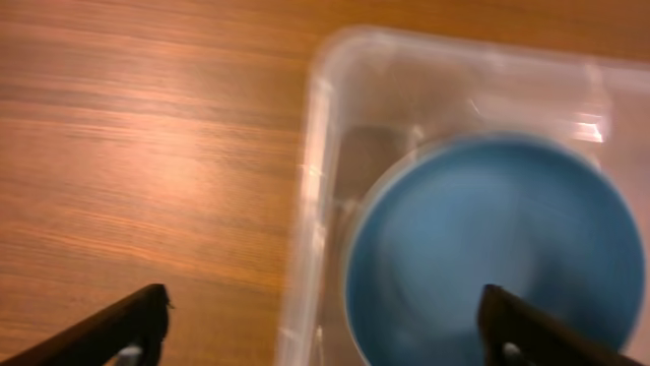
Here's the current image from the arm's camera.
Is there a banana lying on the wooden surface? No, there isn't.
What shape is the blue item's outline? Its outline is round.
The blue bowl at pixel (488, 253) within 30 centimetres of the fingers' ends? yes
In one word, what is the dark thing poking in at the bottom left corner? Gripper
